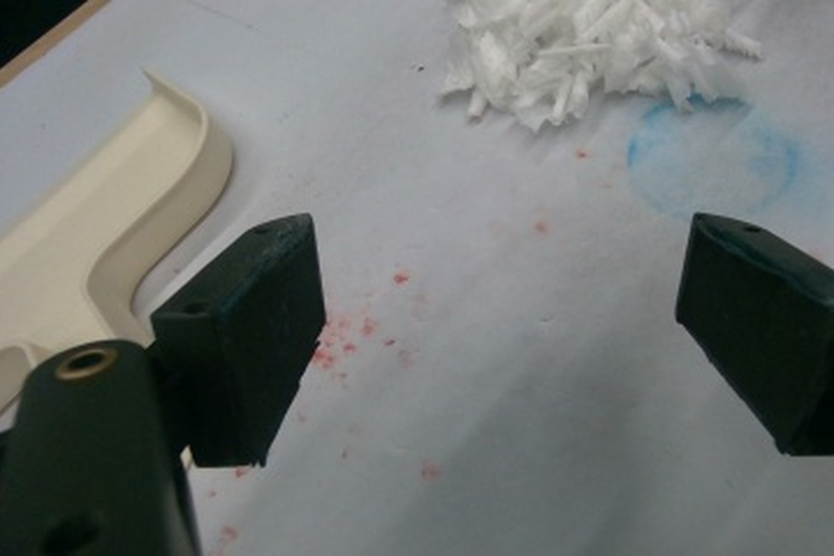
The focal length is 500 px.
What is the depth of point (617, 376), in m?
0.12
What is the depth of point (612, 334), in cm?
12.9
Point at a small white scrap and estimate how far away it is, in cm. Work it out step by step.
Pixel: (538, 49)
Edge pixels: (448, 64), (728, 64)
Span in the image = 728 - 448 = 280 px
Actual span ~ 10.0 cm
Depth = focal length * actual span / span in the image = 500 * 10.0 / 280 = 17.9 cm
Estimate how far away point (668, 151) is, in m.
0.15
